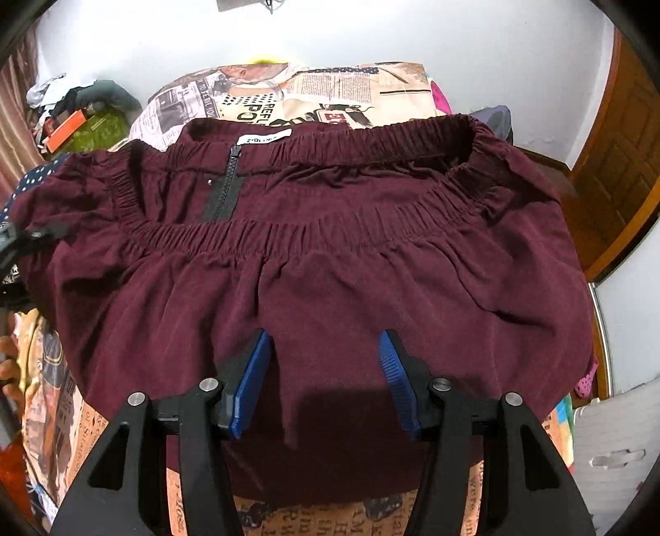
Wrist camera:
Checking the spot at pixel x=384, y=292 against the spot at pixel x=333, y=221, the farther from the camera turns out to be the spot at pixel x=333, y=221.
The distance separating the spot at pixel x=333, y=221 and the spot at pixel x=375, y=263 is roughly 4 cm.
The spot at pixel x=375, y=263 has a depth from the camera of 14 cm.
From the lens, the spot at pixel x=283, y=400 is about 11 cm away.
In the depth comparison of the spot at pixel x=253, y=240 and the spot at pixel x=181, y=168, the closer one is the spot at pixel x=253, y=240.
